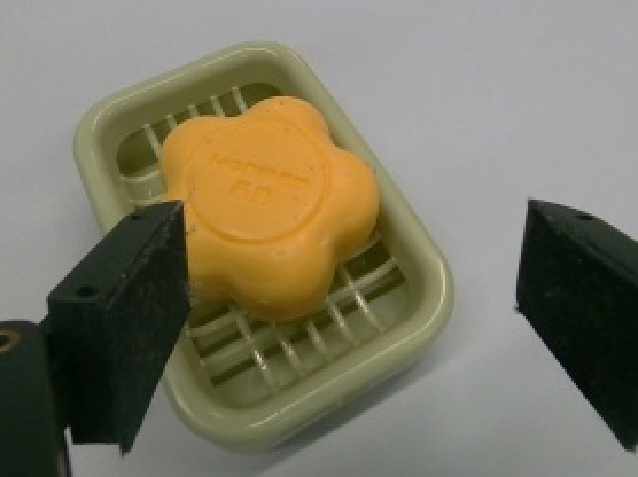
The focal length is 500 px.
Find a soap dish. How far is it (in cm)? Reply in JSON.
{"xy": [262, 377], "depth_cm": 14.7}
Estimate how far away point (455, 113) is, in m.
0.204
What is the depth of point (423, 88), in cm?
21.0
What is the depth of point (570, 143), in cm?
19.7
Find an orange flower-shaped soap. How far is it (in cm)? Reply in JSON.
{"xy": [278, 191], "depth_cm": 13.3}
